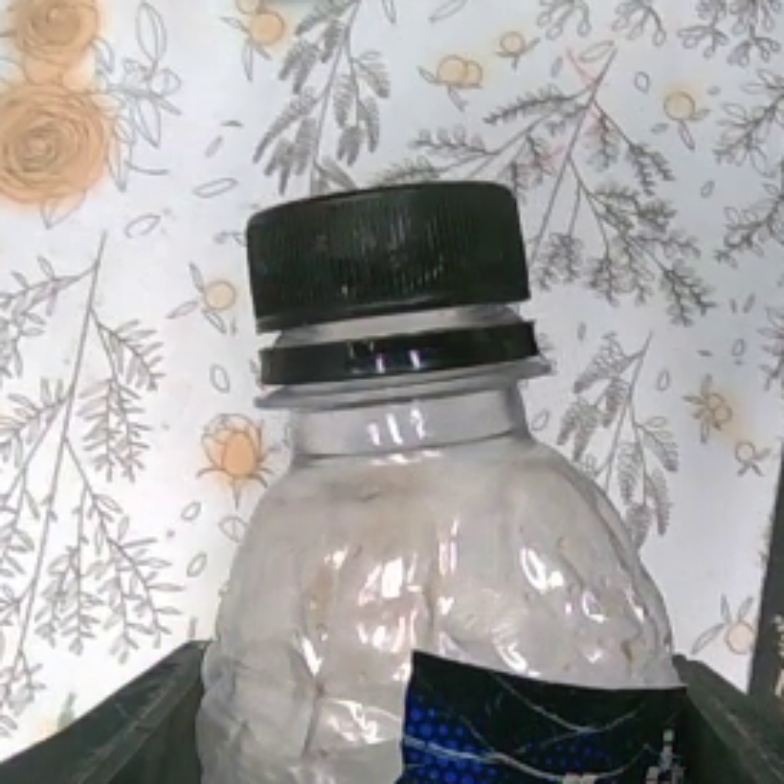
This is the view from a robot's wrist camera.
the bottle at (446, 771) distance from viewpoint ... 10.3 cm.
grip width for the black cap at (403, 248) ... 1.2 cm.
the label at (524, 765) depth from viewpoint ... 10.4 cm.
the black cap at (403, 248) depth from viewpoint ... 10.8 cm.
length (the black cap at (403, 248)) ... 2.8 cm.
